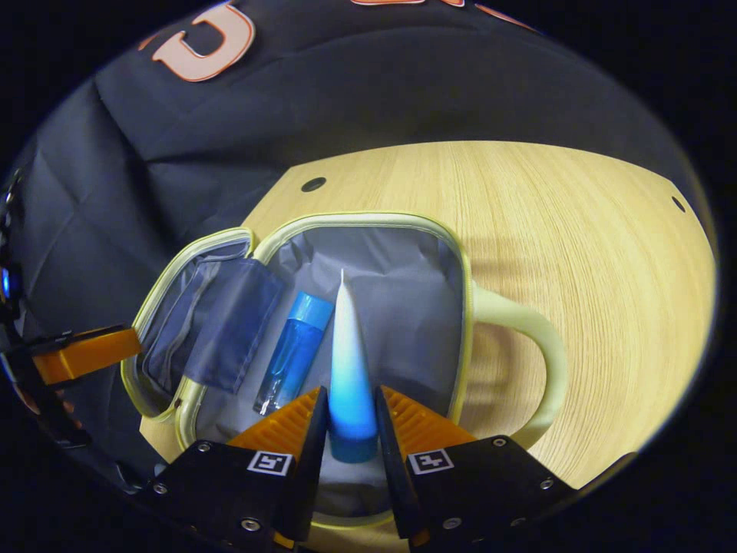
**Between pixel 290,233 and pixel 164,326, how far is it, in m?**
0.275 meters

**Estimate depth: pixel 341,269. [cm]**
27.5 centimeters

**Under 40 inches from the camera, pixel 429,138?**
Yes

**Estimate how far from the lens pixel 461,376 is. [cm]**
12.4 centimeters

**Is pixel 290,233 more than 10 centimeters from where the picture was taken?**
Yes

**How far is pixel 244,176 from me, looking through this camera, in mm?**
543 millimeters

